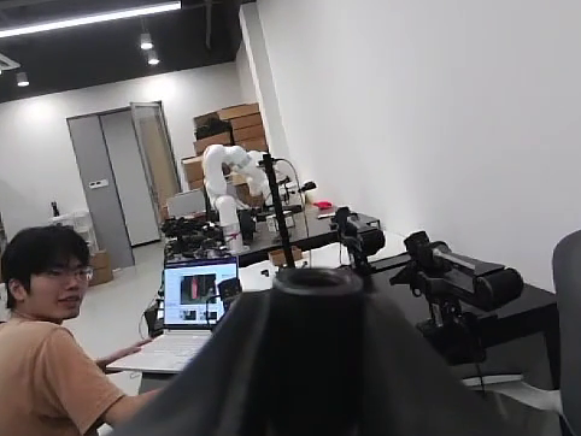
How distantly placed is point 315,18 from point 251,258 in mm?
1455

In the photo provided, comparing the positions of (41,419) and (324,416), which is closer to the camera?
(324,416)

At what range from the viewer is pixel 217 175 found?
10.218 ft

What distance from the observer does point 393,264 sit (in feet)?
7.646

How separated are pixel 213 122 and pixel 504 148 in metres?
4.810

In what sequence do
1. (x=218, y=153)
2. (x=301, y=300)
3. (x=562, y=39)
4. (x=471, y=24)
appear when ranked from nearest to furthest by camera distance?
(x=301, y=300) → (x=562, y=39) → (x=471, y=24) → (x=218, y=153)

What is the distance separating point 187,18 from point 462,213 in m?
6.068

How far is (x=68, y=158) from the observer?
7.185 meters

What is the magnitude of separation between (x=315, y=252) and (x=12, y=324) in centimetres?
156.6

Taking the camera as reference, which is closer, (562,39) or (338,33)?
(562,39)

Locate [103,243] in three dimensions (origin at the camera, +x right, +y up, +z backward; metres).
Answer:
(-2.243, -0.303, -7.275)

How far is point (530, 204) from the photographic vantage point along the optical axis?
1.651 m

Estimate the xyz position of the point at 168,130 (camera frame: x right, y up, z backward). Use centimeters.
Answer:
(-151.1, 108.3, -735.4)

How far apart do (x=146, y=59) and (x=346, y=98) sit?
4.779 meters

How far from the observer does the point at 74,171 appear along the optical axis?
7.215 metres

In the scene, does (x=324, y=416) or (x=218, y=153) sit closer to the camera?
(x=324, y=416)

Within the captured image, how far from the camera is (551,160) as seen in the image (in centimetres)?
150.6

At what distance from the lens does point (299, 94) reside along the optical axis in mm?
4140

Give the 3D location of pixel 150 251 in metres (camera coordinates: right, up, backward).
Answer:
(-1.729, -0.403, -7.460)

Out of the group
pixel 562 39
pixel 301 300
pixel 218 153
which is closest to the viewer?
pixel 301 300

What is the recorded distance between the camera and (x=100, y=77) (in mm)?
7177

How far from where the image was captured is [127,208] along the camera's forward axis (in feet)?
24.195

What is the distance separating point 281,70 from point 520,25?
10.545 feet
